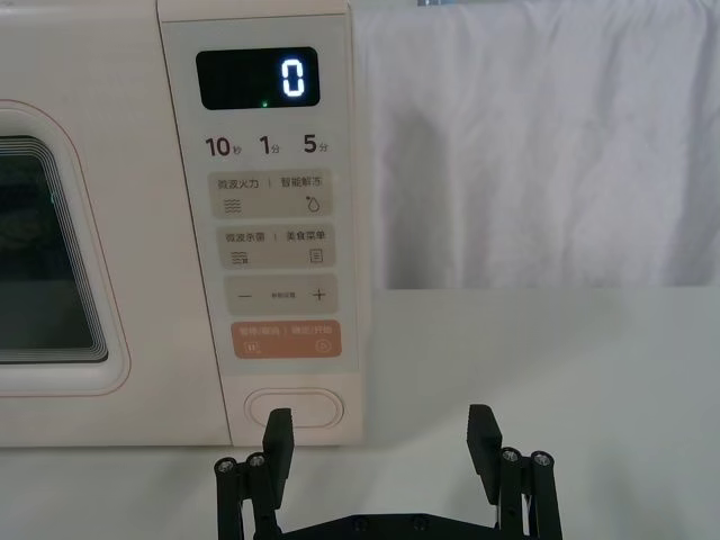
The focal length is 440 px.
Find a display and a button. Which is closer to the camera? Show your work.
Display: pixel (251, 78), depth: about 19.0 cm
Button: pixel (316, 407), depth: about 25.7 cm
Comparison: 19.0 < 25.7
Closer to the camera: display
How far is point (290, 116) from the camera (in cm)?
19.6
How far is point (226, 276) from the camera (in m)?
0.226
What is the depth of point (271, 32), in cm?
18.3
